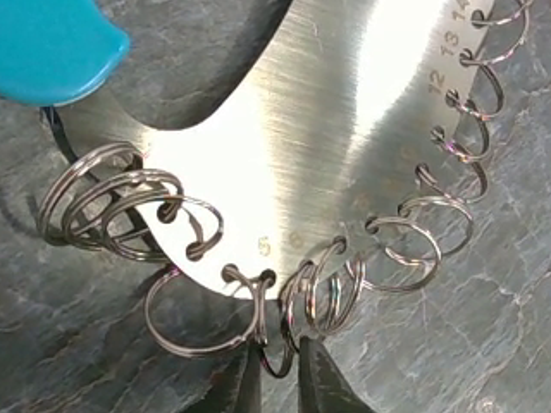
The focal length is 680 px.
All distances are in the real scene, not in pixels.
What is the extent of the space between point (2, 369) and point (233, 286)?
0.048 metres

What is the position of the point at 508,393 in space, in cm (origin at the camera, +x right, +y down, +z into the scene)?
(7.2, 5.7, 20.2)

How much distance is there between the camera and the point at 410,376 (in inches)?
7.01

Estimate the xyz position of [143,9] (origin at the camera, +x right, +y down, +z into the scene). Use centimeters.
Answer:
(-2.5, -3.6, 13.0)

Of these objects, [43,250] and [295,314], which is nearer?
[43,250]

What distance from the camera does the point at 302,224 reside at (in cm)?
15.0

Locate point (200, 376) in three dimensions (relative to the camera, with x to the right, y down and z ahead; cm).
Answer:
(-1.6, 3.7, 14.4)

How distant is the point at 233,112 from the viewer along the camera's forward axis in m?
0.140

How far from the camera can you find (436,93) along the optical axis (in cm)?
16.8

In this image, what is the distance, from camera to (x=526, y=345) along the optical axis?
8.03 inches

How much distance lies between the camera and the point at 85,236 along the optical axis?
12.7cm

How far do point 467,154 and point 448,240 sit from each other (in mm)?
24

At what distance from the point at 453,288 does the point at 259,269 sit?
6.5 cm

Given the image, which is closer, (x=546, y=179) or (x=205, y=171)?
(x=205, y=171)

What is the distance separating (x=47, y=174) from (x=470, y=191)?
0.111 meters

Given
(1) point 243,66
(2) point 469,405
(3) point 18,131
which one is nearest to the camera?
(3) point 18,131

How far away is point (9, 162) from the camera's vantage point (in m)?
0.120

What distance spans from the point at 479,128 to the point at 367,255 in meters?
0.049

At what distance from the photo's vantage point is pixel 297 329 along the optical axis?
15.1 cm

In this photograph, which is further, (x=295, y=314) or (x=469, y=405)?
(x=469, y=405)

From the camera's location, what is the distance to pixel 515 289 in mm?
198

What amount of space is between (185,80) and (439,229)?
0.080m

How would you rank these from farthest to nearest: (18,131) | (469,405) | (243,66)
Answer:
(469,405) > (243,66) > (18,131)
